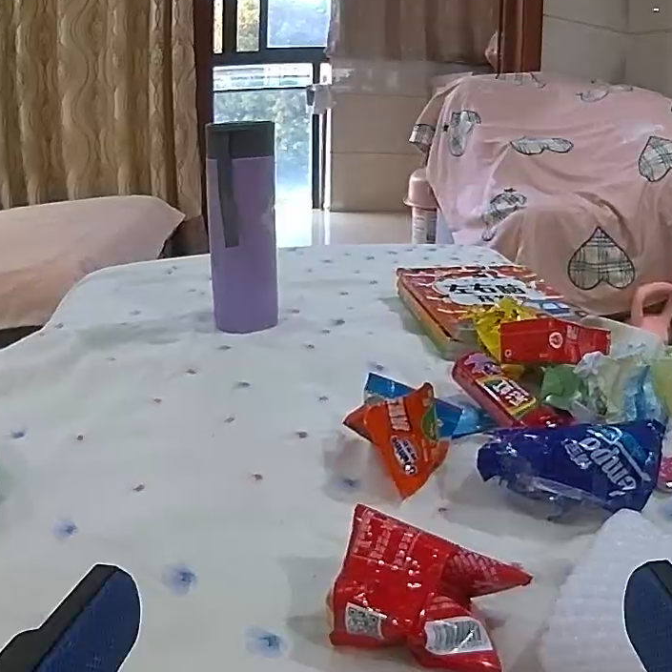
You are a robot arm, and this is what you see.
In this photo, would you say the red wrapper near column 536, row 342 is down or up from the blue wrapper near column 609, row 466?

up

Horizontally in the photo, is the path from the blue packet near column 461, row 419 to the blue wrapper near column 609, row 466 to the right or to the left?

right

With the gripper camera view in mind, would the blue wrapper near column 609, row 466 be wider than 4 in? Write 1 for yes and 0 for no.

0

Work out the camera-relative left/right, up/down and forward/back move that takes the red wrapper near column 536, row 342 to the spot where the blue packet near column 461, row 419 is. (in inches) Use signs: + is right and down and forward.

[-2.1, 2.1, 0.0]

